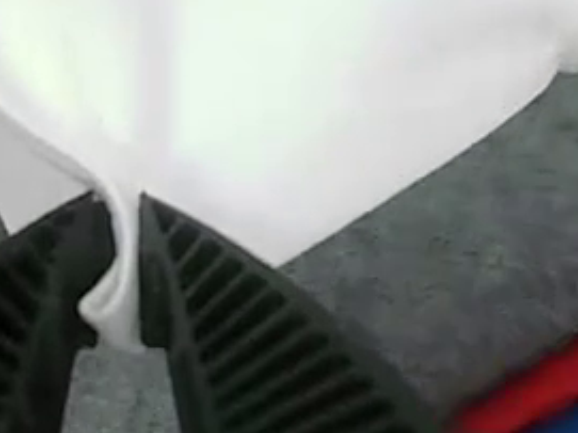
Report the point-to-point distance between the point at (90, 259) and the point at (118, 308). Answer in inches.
0.3
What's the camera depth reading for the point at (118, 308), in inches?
5.0
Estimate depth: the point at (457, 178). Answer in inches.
8.7
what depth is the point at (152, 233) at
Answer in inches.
5.0
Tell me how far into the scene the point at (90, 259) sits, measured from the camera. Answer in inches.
4.9
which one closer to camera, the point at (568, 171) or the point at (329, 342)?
point at (329, 342)
